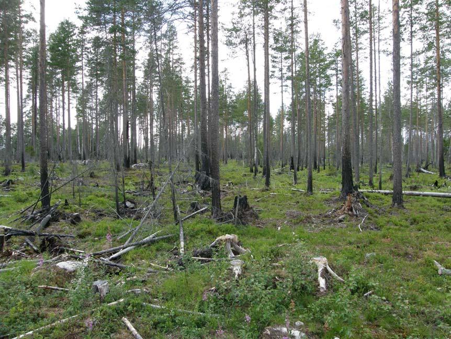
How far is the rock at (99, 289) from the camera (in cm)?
412.9
